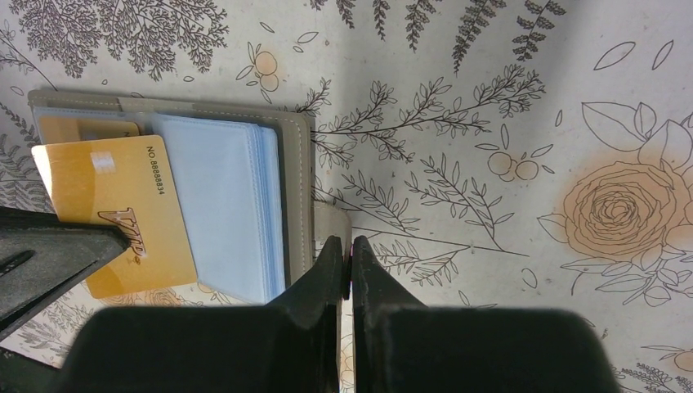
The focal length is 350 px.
From where the picture was taken, the point at 159,77 is about 166 mm away.
The direct distance between the point at 159,77 and the point at 451,28 works out to 133 mm.
The point at 489,221 lies at roughly 149 mm from the camera.
The distance from the camera to the point at 46,228 is 163 mm.
Given the point at 451,28 and the point at 305,203, the farther one from the lens is the point at 305,203.
